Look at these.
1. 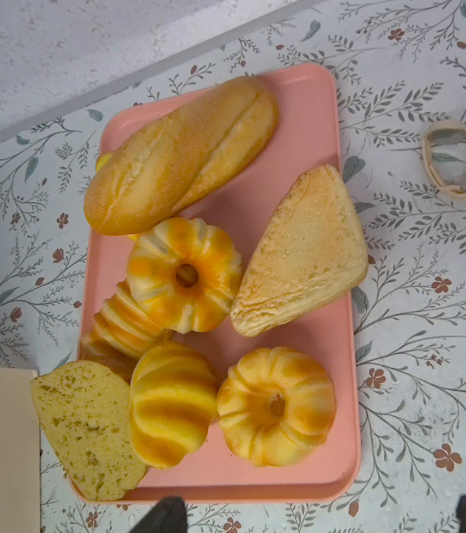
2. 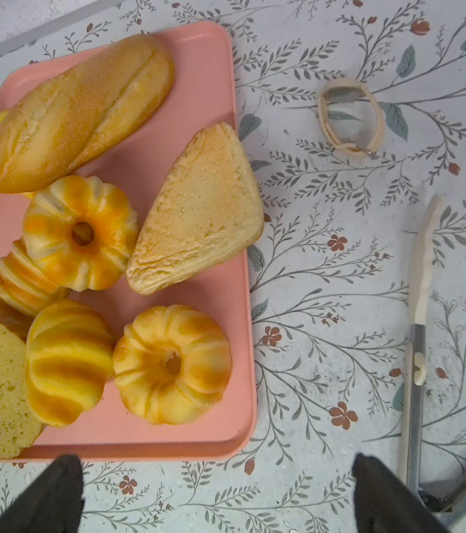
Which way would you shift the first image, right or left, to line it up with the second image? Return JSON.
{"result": "left"}
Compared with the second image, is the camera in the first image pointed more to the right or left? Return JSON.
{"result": "left"}
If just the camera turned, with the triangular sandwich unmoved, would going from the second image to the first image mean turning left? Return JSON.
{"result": "yes"}
